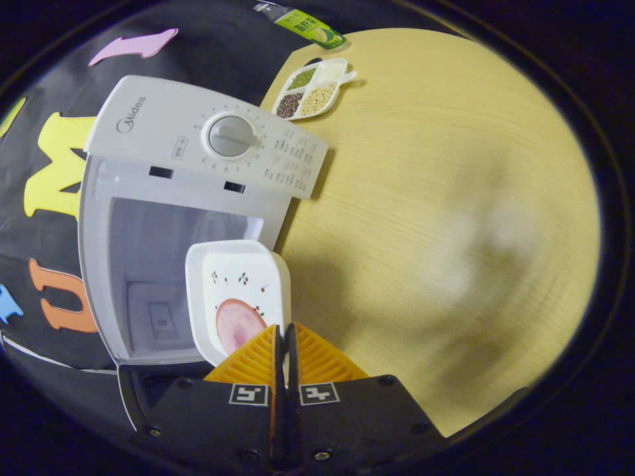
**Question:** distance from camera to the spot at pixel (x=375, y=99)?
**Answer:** Its depth is about 7.9 in.

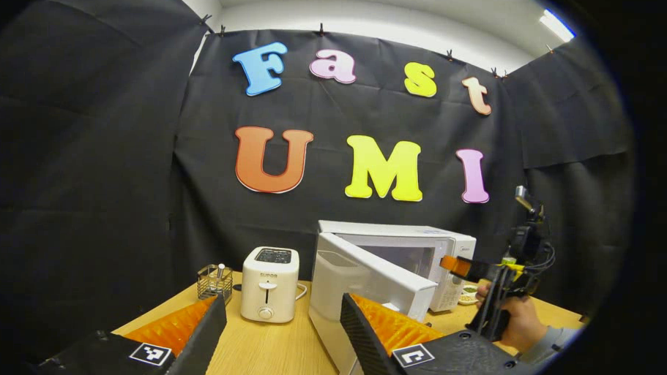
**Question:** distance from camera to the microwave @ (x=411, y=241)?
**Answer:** Its depth is about 20.3 in.

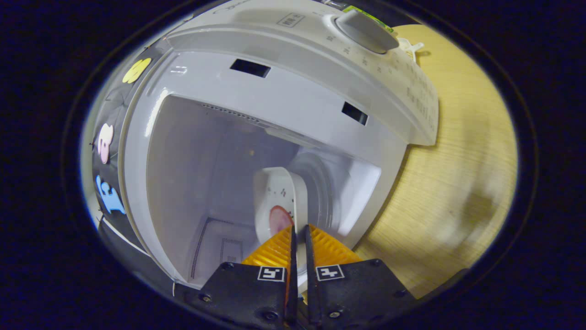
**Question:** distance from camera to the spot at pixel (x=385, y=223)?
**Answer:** Its depth is about 5.3 in.

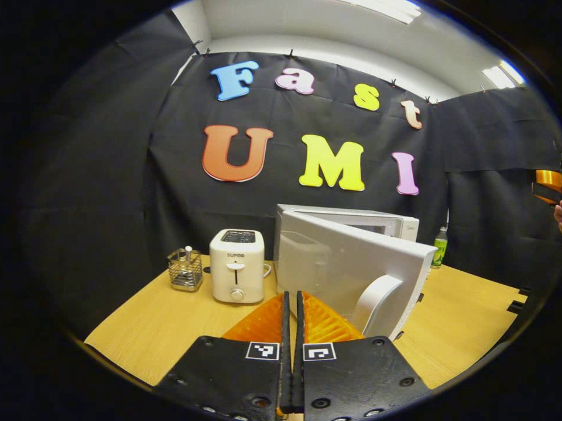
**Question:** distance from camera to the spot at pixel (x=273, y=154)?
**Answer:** Its depth is about 32.7 in.

